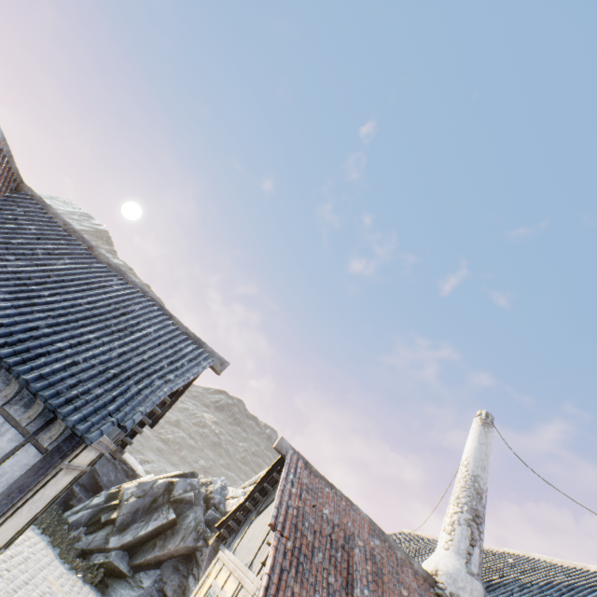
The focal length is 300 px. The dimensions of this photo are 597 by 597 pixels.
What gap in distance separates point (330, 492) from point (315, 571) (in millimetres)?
2328

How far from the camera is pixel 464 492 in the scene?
1012cm

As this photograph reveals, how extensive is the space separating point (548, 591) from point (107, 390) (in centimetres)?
1221

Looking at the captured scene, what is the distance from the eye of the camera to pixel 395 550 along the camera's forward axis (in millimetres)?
8391

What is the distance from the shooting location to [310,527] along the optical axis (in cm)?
691

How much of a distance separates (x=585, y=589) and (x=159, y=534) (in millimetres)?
13967

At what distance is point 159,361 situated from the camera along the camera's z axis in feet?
22.0

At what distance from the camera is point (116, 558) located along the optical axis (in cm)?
1074

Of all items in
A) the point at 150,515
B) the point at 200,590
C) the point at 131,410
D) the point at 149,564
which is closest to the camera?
the point at 131,410

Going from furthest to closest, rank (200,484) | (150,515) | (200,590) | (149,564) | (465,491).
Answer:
(200,484), (150,515), (149,564), (465,491), (200,590)

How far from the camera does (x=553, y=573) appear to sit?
30.1 ft

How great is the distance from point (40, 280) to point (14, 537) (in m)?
5.13

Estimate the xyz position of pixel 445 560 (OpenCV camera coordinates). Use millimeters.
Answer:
(4314, 7684, 8766)

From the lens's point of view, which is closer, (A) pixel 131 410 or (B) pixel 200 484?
(A) pixel 131 410

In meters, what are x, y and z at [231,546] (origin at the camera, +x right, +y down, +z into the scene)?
(-1.82, 6.75, 8.14)

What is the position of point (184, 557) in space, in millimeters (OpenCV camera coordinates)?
(-4531, 10264, 11836)

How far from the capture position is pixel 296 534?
6.46 m

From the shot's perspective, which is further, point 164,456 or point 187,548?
point 164,456

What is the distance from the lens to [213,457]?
7188cm

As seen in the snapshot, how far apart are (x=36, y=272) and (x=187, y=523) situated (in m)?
11.6

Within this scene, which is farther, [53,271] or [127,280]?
[127,280]

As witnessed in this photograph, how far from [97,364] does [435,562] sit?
421 inches

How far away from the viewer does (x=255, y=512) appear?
8.52 metres
